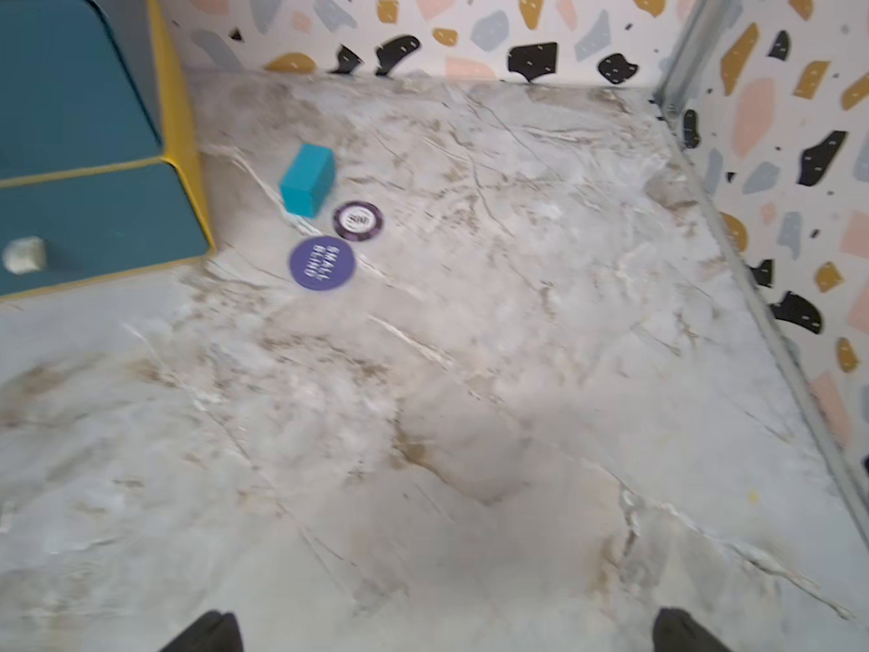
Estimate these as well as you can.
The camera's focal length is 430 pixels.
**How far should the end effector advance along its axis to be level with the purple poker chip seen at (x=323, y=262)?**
26.1 cm

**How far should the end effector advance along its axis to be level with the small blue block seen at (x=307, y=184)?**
29.1 cm

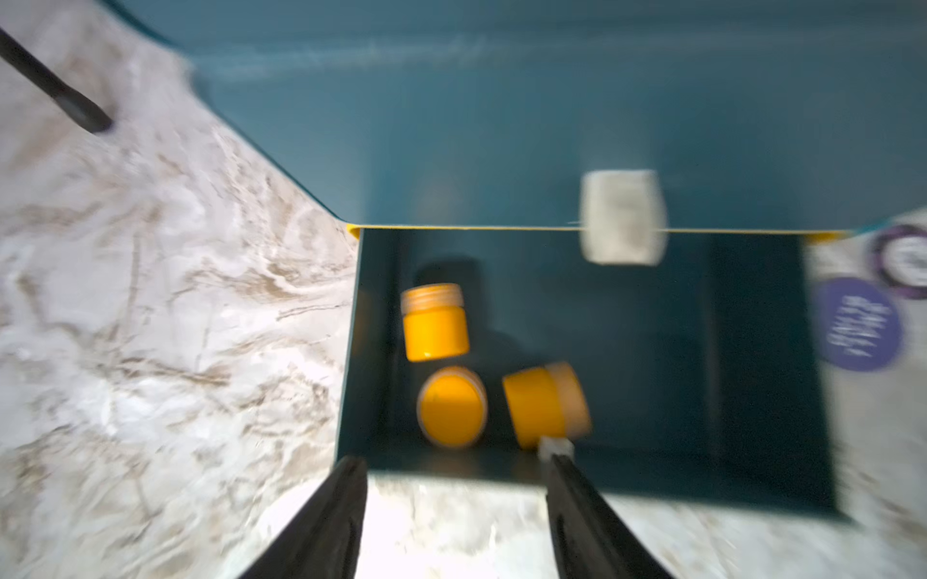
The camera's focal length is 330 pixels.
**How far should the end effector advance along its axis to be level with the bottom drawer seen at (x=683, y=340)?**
9.0 cm

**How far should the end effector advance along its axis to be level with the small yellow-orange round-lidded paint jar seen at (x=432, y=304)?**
8.0 cm

